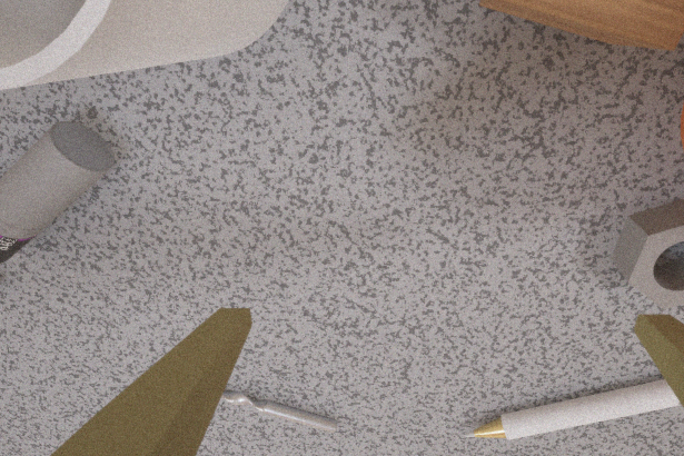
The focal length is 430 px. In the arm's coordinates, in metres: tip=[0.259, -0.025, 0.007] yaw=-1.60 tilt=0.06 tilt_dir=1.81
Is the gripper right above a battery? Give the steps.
Battery: at (47, 182)
Spot straight below the gripper: (438, 201)
Gap right in the image ≈ -0.134 m
Gap up in the image ≈ 0.010 m
Image right, in the arm's axes = (cos(yaw), sin(yaw)) = (cos(-1.60), sin(-1.60)) = (-0.029, -1.000)
Image up, in the arm's axes = (-sin(yaw), cos(yaw)) = (1.000, -0.029)
Move = gap right × image right + gap up × image up = -0.134 × (-0.029, -1.000) + 0.010 × (1.000, -0.029) = (0.014, 0.134) m
New position = tip + move = (0.259, -0.025) + (0.014, 0.134) = (0.273, 0.109) m
Length of the move = √(0.014² + 0.134²) = 0.135 m
Lined up (within 0.02 m)? 0.135 ≥ 0.02, so no
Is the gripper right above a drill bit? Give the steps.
Drill bit: at (283, 412)
Spot straight below the gripper: (438, 201)
Gap right in the image ≈ -0.070 m
Gap up in the image ≈ -0.112 m
Image right, in the arm's axes = (cos(yaw), sin(yaw)) = (cos(-1.60), sin(-1.60)) = (-0.029, -1.000)
Image up, in the arm's axes = (-sin(yaw), cos(yaw)) = (1.000, -0.029)
Move = gap right × image right + gap up × image up = -0.070 × (-0.029, -1.000) + (-0.112) × (1.000, -0.029) = (-0.110, 0.073) m
New position = tip + move = (0.259, -0.025) + (-0.110, 0.073) = (0.149, 0.048) m
Length of the move = √((-0.110)² + 0.073²) = 0.132 m
Lined up (within 0.02 m)? 0.132 ≥ 0.02, so no
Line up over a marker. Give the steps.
Marker: at (581, 410)
Spot straight below the gripper: (438, 201)
Gap right in the image ≈ 0.069 m
Gap up in the image ≈ -0.093 m
Image right, in the arm's axes = (cos(yaw), sin(yaw)) = (cos(-1.60), sin(-1.60)) = (-0.029, -1.000)
Image up, in the arm's axes = (-sin(yaw), cos(yaw)) = (1.000, -0.029)
Move = gap right × image right + gap up × image up = 0.069 × (-0.029, -1.000) + (-0.093) × (1.000, -0.029) = (-0.095, -0.066) m
New position = tip + move = (0.259, -0.025) + (-0.095, -0.066) = (0.164, -0.091) m
Length of the move = √((-0.095)² + (-0.066)²) = 0.116 m
Lined up to begin with (within 0.02 m)? 0.116 ≥ 0.02, so no
